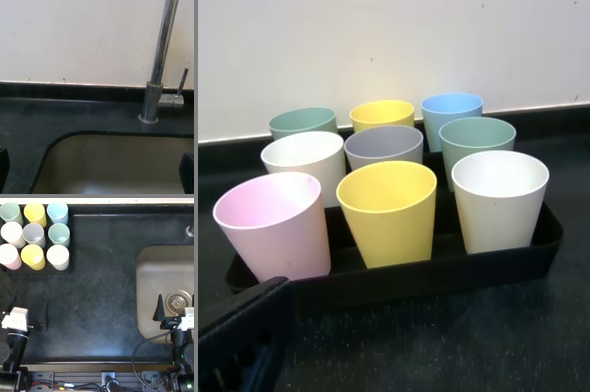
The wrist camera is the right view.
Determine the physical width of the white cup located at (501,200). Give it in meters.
0.066 meters
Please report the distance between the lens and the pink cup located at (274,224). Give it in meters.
0.229 meters
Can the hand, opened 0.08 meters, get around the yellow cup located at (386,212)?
Yes
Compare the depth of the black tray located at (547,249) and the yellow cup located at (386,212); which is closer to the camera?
The yellow cup
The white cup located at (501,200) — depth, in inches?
9.7 inches
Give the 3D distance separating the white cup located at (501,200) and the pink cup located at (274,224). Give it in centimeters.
15.2 centimeters
